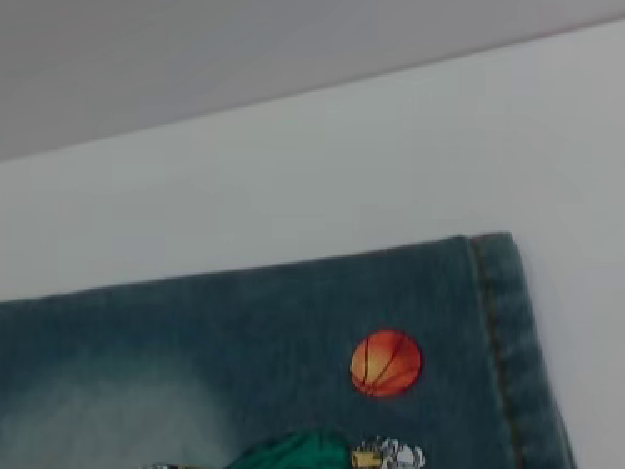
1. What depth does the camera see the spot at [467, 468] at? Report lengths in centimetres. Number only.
34.4
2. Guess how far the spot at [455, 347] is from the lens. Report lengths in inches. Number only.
14.8
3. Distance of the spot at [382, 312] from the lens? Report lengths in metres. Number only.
0.398
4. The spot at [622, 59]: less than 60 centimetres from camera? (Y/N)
Y
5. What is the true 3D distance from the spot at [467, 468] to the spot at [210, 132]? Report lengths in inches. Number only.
9.4
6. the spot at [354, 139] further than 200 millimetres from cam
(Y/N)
Y
